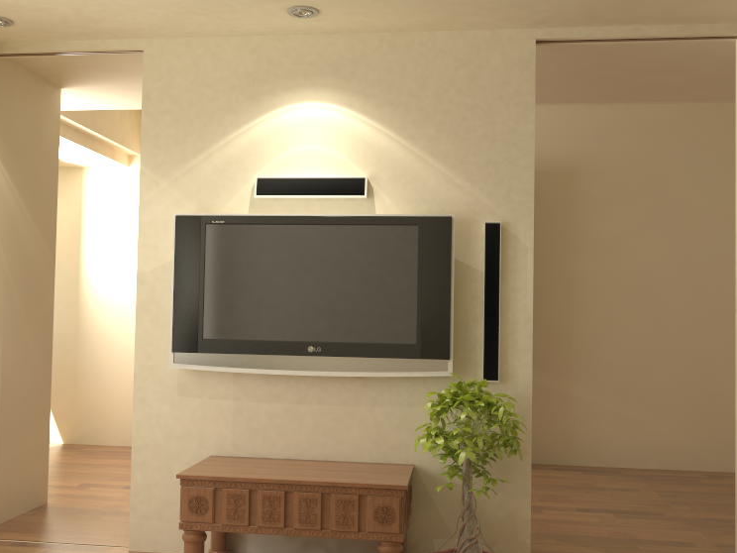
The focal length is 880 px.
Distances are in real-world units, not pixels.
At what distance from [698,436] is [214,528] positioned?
4792mm

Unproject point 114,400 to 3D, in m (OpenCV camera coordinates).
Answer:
(-2.27, 1.11, 7.76)

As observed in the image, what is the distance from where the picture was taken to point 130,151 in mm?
7635

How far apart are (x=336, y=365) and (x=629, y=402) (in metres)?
3.90

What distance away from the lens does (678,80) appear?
17.0ft

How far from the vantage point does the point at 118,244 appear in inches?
308

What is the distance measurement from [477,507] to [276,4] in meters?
2.52

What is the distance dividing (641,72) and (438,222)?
5.67 ft

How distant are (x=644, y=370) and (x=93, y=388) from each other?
15.6 feet

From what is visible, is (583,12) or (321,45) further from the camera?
(321,45)

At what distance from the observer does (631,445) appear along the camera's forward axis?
23.9ft

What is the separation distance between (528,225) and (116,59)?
2.46 metres

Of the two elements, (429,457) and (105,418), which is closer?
(429,457)

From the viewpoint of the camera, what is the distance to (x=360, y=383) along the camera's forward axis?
4.28 metres

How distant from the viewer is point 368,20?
417 cm

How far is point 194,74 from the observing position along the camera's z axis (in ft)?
14.6

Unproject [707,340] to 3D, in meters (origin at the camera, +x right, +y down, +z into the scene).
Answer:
(2.75, 0.52, 7.25)

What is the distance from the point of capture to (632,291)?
7325 millimetres

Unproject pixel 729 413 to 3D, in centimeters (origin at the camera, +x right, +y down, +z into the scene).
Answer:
(291, 111, 720)

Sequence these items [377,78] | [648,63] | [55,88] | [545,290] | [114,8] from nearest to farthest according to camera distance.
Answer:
[114,8] → [377,78] → [648,63] → [55,88] → [545,290]

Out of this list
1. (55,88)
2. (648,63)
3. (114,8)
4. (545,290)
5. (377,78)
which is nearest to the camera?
(114,8)

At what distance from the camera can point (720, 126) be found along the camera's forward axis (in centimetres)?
731

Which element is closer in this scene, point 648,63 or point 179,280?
point 179,280
